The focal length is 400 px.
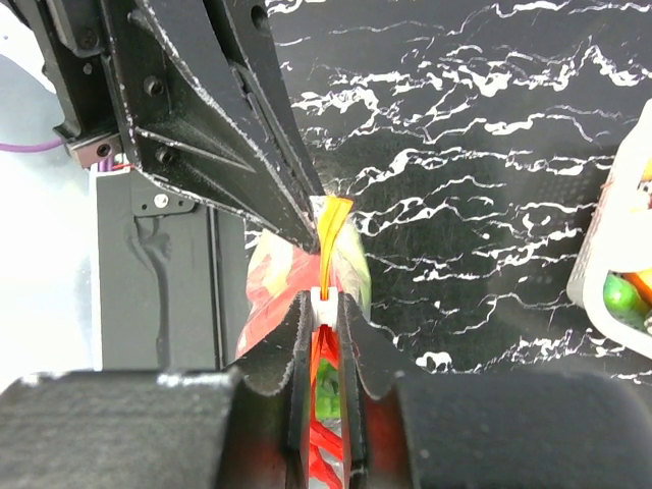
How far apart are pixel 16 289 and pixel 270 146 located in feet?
1.45

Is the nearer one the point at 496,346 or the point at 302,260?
the point at 302,260

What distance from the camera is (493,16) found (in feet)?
1.50

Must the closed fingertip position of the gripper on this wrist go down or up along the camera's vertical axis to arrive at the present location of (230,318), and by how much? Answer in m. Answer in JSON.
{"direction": "down", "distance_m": 0.055}

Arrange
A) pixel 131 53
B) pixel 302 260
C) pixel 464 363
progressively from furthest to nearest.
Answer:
pixel 464 363 → pixel 302 260 → pixel 131 53

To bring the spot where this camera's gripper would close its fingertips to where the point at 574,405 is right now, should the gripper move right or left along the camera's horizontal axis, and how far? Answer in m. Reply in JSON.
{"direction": "right", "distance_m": 0.022}

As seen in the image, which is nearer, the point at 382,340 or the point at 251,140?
the point at 382,340

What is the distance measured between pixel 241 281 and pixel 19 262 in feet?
0.81

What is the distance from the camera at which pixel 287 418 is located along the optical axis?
6.2 cm

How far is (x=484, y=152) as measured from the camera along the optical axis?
1.438 feet

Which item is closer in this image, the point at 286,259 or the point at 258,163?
the point at 258,163

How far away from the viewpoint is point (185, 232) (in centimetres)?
43.0

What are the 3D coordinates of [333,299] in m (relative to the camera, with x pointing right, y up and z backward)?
(0.001, -0.017, -0.136)

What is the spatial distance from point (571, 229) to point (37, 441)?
1.603 ft

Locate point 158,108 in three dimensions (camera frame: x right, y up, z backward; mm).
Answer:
(-64, 53, -148)

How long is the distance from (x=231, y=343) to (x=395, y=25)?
0.40 meters

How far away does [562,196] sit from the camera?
432mm

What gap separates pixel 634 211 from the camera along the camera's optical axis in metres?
0.36

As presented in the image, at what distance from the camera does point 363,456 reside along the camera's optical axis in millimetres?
64

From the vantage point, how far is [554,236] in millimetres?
427

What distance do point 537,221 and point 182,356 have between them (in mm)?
404

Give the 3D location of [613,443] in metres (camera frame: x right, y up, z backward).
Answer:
(0.022, -0.015, -0.031)

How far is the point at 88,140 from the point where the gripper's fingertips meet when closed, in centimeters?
10.9

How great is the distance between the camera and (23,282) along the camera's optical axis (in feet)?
1.41

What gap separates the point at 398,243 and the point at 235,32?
324 millimetres

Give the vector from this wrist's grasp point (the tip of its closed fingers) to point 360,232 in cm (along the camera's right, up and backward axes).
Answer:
(3.4, 3.7, -28.1)

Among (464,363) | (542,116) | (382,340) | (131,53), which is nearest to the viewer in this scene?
(382,340)
